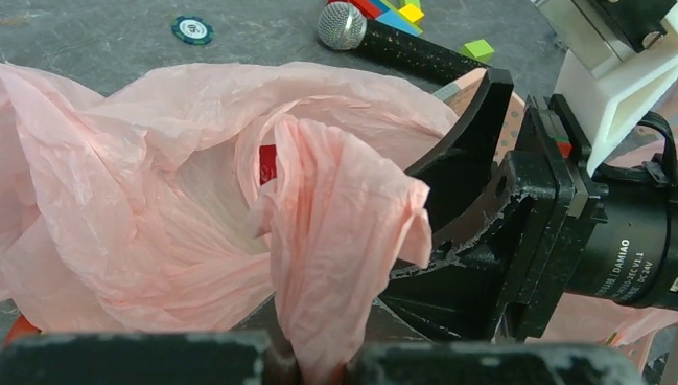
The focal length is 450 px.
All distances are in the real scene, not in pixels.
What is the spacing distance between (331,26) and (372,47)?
54 millimetres

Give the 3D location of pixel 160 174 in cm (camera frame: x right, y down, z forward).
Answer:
(-7.2, -0.7, 18.1)

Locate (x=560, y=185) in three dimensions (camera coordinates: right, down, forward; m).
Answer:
(0.067, -0.002, 0.137)

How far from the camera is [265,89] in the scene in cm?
21.1

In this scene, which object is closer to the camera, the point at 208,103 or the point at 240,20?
the point at 208,103

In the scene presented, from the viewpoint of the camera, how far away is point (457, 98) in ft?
1.432

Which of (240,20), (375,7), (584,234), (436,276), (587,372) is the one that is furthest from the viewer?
(375,7)

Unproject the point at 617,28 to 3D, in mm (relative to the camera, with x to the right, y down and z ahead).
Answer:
(83, -49, 136)

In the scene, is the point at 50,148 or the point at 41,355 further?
the point at 50,148

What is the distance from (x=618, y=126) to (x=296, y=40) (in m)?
0.406

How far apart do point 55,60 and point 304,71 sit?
0.862ft

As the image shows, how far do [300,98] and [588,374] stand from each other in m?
0.196

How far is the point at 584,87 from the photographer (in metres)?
0.159

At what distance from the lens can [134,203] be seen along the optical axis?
0.568 ft

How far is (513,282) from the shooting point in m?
0.159

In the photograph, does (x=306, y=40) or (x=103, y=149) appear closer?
(x=103, y=149)

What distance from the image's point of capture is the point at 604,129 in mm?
150

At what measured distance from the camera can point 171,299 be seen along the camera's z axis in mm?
175

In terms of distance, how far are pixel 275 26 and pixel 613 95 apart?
419 millimetres

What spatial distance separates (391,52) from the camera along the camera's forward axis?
52.1 cm

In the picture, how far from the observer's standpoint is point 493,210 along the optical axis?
149mm

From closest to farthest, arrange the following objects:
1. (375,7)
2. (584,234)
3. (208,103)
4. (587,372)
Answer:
(587,372), (584,234), (208,103), (375,7)

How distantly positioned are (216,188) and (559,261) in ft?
0.448
